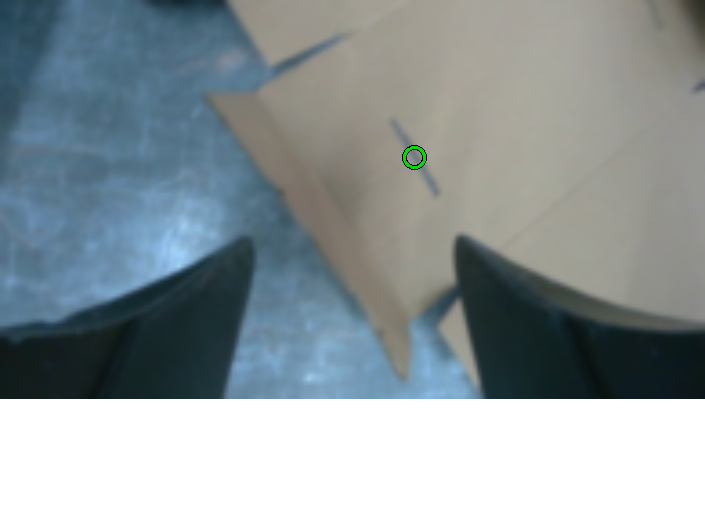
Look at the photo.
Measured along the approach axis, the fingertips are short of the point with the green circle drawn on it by 9.7 cm.
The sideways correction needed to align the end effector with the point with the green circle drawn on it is 4.1 cm right.
